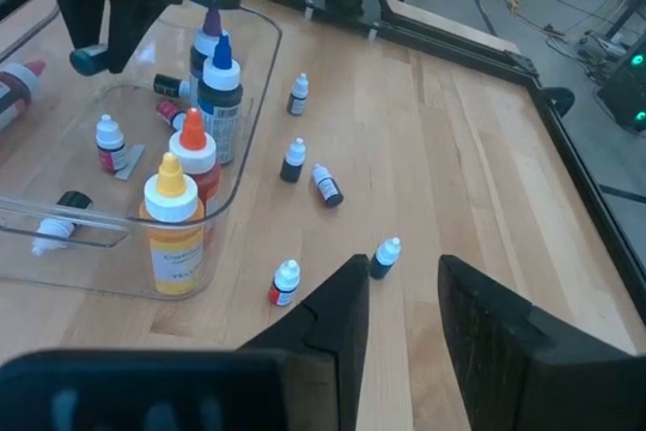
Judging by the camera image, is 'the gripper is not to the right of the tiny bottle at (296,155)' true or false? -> false
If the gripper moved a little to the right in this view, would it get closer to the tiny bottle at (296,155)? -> no
